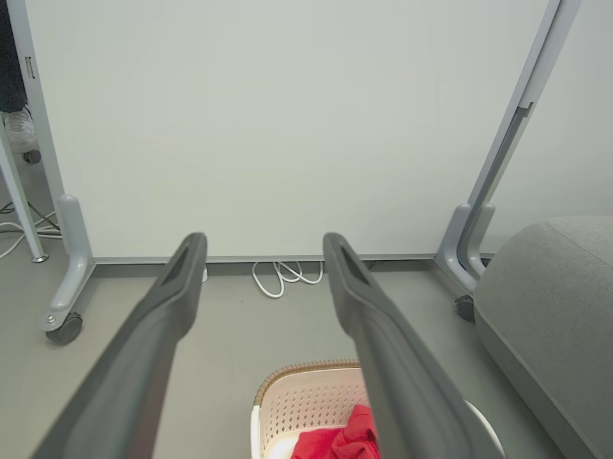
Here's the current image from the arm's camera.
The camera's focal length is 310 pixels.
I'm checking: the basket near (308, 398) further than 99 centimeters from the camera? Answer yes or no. no
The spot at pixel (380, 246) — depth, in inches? about 34.2 inches
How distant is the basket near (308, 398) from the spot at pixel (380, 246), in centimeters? about 47.7 centimeters
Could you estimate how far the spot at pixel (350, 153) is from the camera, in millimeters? about 700 millimeters
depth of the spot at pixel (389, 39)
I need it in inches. about 23.3 inches
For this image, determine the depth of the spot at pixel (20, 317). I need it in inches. about 24.0 inches
